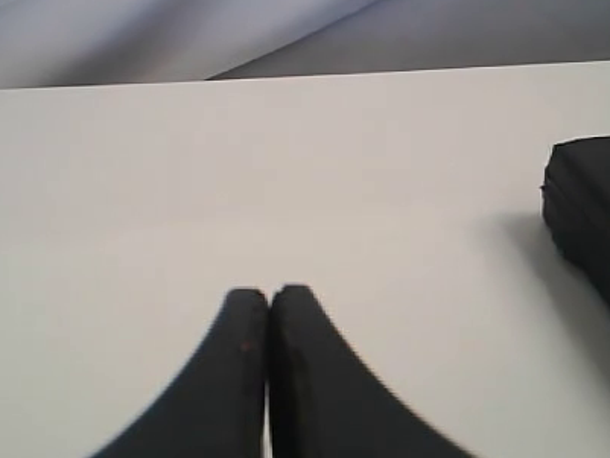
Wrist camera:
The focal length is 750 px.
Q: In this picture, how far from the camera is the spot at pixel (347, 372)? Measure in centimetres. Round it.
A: Depth: 9 centimetres.
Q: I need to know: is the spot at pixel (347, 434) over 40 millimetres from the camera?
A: Yes.
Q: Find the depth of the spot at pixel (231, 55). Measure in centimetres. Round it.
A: Roughly 94 centimetres from the viewpoint.
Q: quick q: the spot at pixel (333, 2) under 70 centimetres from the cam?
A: No.
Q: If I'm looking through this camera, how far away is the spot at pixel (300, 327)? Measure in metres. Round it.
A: Roughly 0.10 metres from the viewpoint.
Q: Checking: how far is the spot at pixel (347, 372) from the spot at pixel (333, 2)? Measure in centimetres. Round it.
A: About 87 centimetres apart.
